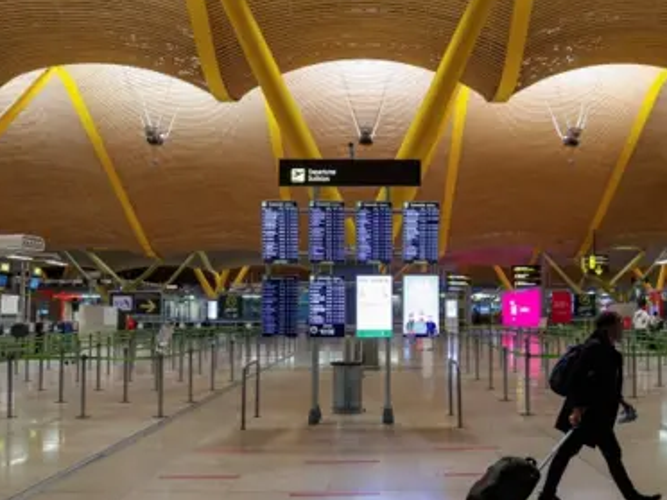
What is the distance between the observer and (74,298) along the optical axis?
193ft

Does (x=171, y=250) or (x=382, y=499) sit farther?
(x=171, y=250)

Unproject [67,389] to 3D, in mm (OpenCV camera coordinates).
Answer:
(-5543, 2918, 19248)

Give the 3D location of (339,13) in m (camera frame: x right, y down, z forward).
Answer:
(0.19, -6.78, 25.33)

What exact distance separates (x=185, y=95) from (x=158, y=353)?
28.9 meters

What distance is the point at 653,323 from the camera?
1311 inches

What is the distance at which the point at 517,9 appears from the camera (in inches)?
941

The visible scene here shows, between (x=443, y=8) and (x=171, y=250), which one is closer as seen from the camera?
(x=443, y=8)

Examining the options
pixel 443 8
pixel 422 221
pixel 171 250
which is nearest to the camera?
pixel 422 221

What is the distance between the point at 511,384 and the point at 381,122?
2348cm

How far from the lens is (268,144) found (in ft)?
146

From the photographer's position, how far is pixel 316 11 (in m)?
25.1

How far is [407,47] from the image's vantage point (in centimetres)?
2815

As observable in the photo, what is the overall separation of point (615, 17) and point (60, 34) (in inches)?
647

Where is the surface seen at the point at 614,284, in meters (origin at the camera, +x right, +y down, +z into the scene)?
(24.35, 2.98, 75.51)

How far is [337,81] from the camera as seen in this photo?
38.7 meters

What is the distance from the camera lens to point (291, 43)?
26965mm

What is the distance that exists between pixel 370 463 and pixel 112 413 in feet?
20.9

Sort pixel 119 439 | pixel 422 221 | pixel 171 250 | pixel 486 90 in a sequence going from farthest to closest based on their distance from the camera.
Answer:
1. pixel 171 250
2. pixel 486 90
3. pixel 422 221
4. pixel 119 439

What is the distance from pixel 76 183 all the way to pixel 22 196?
357cm

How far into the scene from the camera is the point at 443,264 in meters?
69.1

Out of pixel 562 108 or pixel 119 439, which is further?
pixel 562 108

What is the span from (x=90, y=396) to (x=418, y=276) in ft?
23.8
